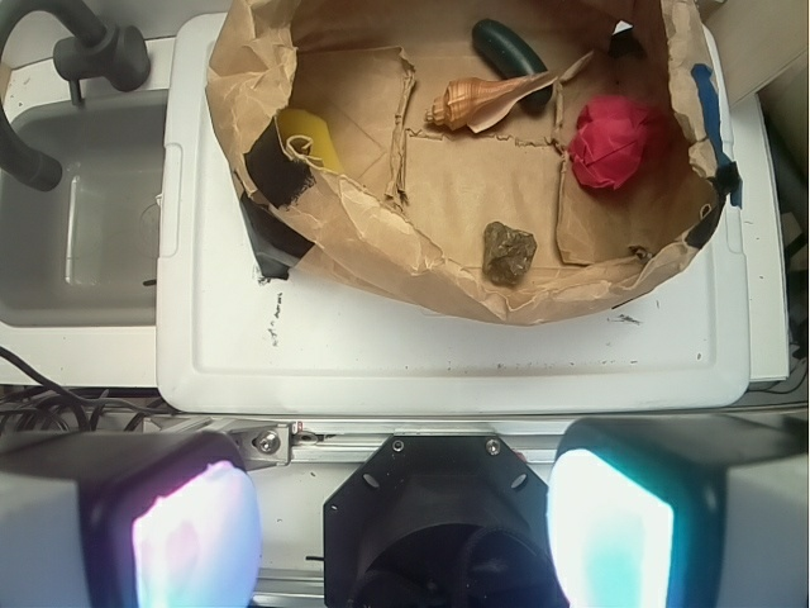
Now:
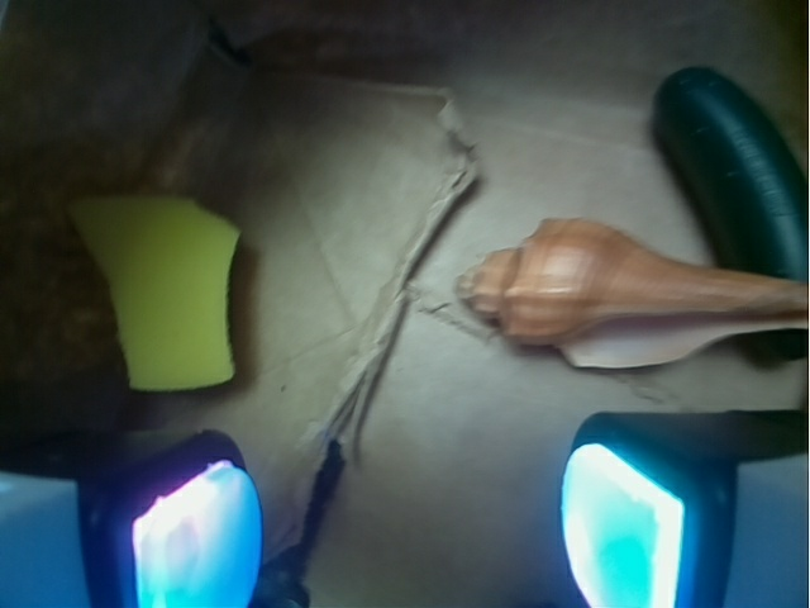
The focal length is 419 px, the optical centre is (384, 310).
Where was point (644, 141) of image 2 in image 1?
[472, 52]
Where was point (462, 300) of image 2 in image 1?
[427, 124]
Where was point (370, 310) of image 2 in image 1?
[390, 142]
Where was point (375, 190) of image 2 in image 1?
[374, 95]
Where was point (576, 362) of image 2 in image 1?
[474, 131]
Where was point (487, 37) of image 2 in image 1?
[400, 23]
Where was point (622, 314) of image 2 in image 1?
[483, 102]
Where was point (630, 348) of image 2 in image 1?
[490, 117]
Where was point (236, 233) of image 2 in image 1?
[325, 123]
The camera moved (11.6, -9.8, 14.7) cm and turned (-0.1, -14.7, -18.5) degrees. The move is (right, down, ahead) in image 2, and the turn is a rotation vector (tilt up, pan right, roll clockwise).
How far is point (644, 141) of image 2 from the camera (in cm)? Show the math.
Match in image 1: (472, 52)
Lens distortion: too large to triangulate
Depth ≈ 11.3 cm
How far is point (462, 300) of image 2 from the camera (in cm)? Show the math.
Match in image 1: (427, 124)
Lens distortion: small
With the camera's turn undone = (427, 124) rotated by (0.1, 14.7, 18.5) degrees = (603, 151)
Shift in y = 151 − 300 = -149 px
Pixels from centre = 151 − 310 = -159 px
Depth = (focal length × move down − pixels from centre × move ahead) ÷ shift = (419 × (-9.8) − (-159) × 14.7) ÷ (-149) = (-4106.2 − (-2337.3)) ÷ (-149) = -1768.9 ÷ (-149) = 11.9 cm
